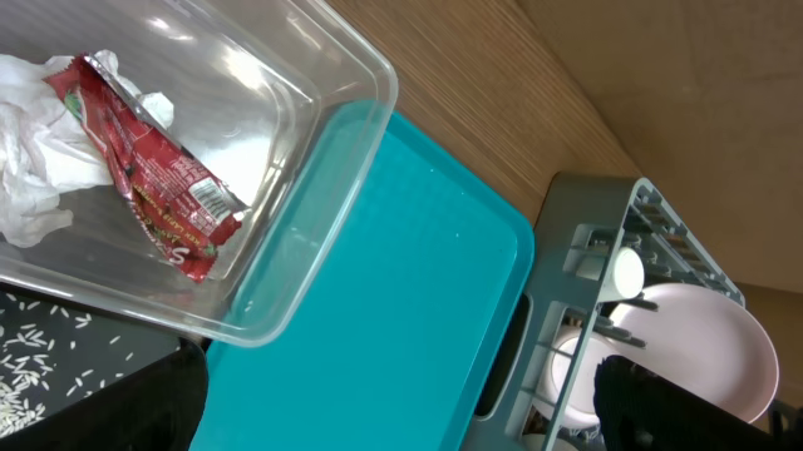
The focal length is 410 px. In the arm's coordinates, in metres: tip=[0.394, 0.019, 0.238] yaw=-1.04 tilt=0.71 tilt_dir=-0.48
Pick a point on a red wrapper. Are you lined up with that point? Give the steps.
Red wrapper: at (171, 189)
Going straight down, the gripper lands at: (209, 248)
Offset right in the picture ≈ -0.022 m
Offset up in the picture ≈ 0.038 m
Picture right, in the arm's axes = (cos(yaw), sin(yaw)) = (cos(-1.04), sin(-1.04)) = (0.506, -0.862)
Picture up, in the arm's axes = (-sin(yaw), cos(yaw)) = (0.862, 0.506)
Move = offset right · picture right + offset up · picture up = -0.022 · (0.506, -0.862) + 0.038 · (0.862, 0.506) = (0.022, 0.038) m
Target = tip + move = (0.394, 0.019) + (0.022, 0.038) = (0.416, 0.057) m
Length of the move = √(0.022² + 0.038²) = 0.044 m
Lined up (within 0.02 m)? 0.044 ≥ 0.02, so no
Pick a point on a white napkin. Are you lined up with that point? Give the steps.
White napkin: at (52, 160)
Going straight down, the gripper lands at: (209, 248)
Offset right in the picture ≈ -0.078 m
Offset up in the picture ≈ 0.054 m
Picture right, in the arm's axes = (cos(yaw), sin(yaw)) = (cos(-1.04), sin(-1.04)) = (0.506, -0.862)
Picture up, in the arm's axes = (-sin(yaw), cos(yaw)) = (0.862, 0.506)
Move = offset right · picture right + offset up · picture up = -0.078 · (0.506, -0.862) + 0.054 · (0.862, 0.506) = (0.007, 0.095) m
Target = tip + move = (0.394, 0.019) + (0.007, 0.095) = (0.401, 0.114) m
Length of the move = √(0.007² + 0.095²) = 0.095 m
Lined up (within 0.02 m)? 0.095 ≥ 0.02, so no
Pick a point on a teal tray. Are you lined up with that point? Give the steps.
Teal tray: at (366, 380)
Going straight down, the gripper lands at: (209, 248)
Offset right in the picture ≈ 0.138 m
Offset up in the picture ≈ -0.142 m
Picture right, in the arm's axes = (cos(yaw), sin(yaw)) = (cos(-1.04), sin(-1.04)) = (0.506, -0.862)
Picture up, in the arm's axes = (-sin(yaw), cos(yaw)) = (0.862, 0.506)
Move = offset right · picture right + offset up · picture up = 0.138 · (0.506, -0.862) + (-0.142) · (0.862, 0.506) = (-0.053, -0.191) m
Target = tip + move = (0.394, 0.019) + (-0.053, -0.191) = (0.341, -0.172) m
Length of the move = √((-0.053)² + (-0.191)²) = 0.198 m
Lined up (within 0.02 m)? 0.198 ≥ 0.02, so no
